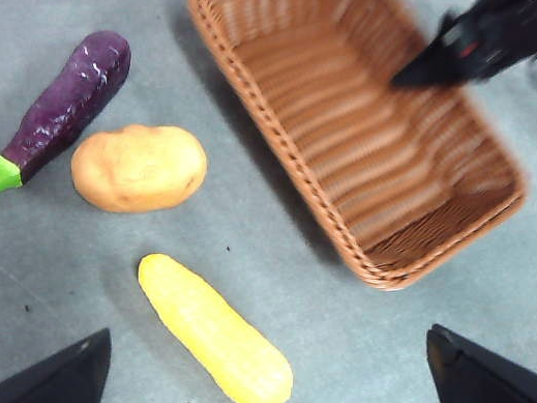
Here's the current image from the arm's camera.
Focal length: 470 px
Prompt: If the basket at column 404, row 174 were shoved to the right across the picture, would it head toward the edge or the middle?
Response: The edge

Prompt: If x were measured rightward from the left edge, which of the eggplant and the image centre would have the higher x, the object or the centre?
Response: The centre

Prompt: Gripper shoves the eggplant sideways, camera view: which way does it go, right or left?
Response: Left

Prompt: If the image gets a direction arrow showing which way the gripper must move to reach the potato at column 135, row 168, does it point right or left?
Response: Left

